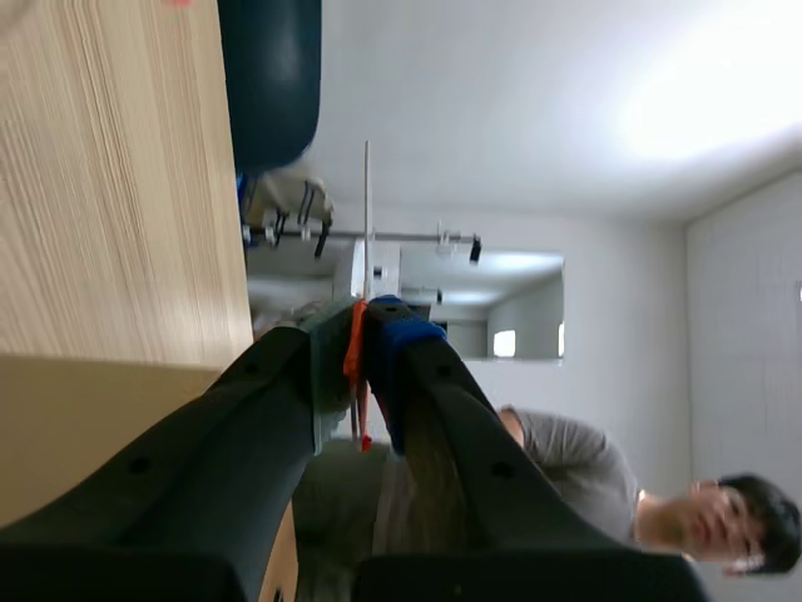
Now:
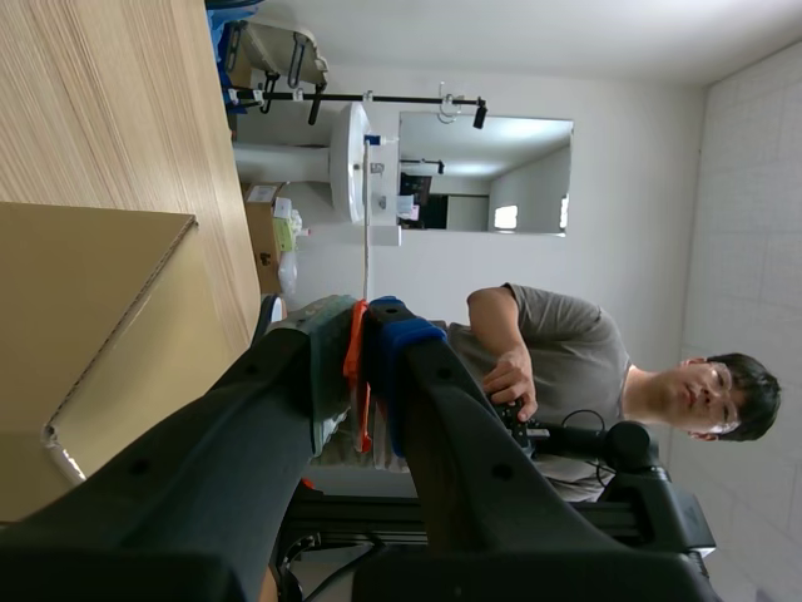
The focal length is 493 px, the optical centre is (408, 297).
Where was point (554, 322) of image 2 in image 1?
[560, 451]
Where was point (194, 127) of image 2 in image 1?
[215, 265]
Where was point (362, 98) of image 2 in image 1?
[365, 234]
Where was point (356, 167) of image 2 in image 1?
[358, 295]
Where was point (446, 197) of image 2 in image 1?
[445, 323]
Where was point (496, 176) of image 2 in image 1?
[494, 304]
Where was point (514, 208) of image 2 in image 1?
[512, 333]
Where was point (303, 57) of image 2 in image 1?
[313, 198]
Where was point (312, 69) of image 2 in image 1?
[320, 209]
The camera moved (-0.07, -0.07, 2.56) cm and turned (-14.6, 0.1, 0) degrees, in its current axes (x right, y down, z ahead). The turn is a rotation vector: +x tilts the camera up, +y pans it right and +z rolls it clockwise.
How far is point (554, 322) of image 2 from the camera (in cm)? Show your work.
Same point in image 1: (560, 451)
Lens distortion: small
With the camera's turn undone = (560, 451) rotated by (14.6, -0.1, 0) degrees = (552, 321)
Parallax in x = 552 - 554 = -2 px, too small to triangulate
Depth by eye ≈ 106.7 cm
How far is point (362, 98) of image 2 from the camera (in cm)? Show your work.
Same point in image 1: (365, 234)
Lens distortion: small
With the camera's turn undone = (365, 234) rotated by (14.6, -0.1, 0) degrees = (361, 99)
Parallax in x = 361 - 362 = -1 px, too small to triangulate
Depth by eye ≈ 170.9 cm
